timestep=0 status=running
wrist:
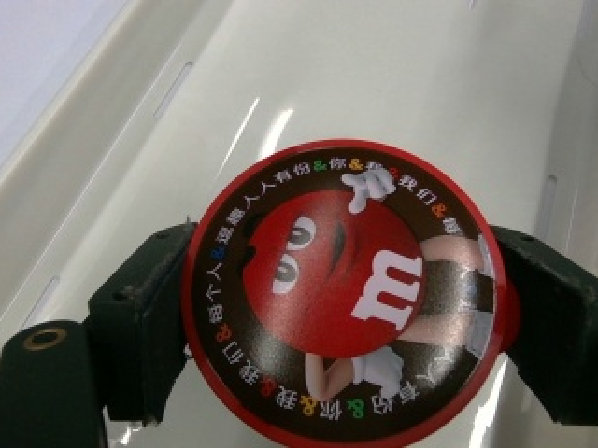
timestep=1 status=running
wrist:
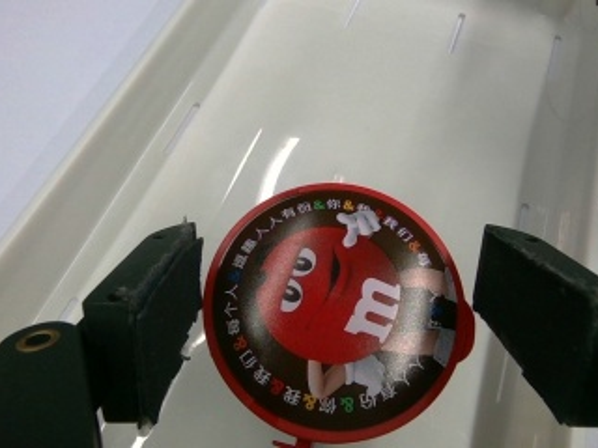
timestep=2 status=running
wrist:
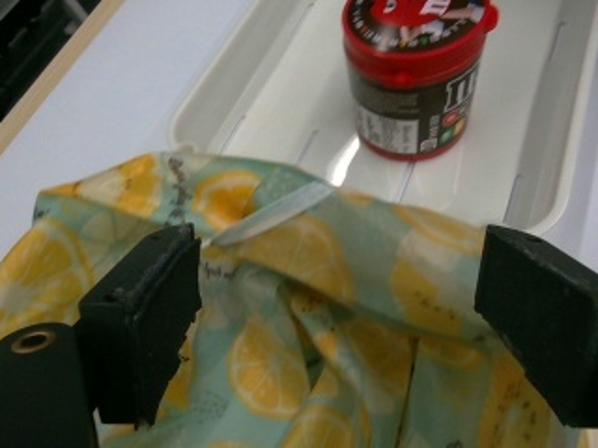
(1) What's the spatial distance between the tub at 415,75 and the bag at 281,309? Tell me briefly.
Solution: 11 centimetres
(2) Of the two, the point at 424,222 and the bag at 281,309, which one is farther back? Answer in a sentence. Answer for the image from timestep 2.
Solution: The bag at 281,309 sits farther back.
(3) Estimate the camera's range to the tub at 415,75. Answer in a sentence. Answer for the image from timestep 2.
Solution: That's 17 centimetres.
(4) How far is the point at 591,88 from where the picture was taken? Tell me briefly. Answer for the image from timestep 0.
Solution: About 18 centimetres.
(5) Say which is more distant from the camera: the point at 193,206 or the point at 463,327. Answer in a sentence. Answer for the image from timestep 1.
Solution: The point at 193,206 is the farther one.
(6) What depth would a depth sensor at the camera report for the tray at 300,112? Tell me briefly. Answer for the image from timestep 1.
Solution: 22 centimetres or so.
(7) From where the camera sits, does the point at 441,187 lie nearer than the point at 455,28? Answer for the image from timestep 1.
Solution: Yes
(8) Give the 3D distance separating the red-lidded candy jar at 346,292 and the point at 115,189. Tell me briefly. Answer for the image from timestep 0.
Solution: approx 14 centimetres
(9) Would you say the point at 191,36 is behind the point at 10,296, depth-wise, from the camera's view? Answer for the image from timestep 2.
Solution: Yes
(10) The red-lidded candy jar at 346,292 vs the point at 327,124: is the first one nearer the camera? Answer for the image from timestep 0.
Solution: Yes
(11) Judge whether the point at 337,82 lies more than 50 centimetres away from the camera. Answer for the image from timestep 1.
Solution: No
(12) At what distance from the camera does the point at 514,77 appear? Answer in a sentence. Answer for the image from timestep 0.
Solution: It's roughly 19 centimetres from the lens.
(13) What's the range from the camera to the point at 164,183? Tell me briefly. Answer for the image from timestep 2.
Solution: 16 centimetres, roughly.
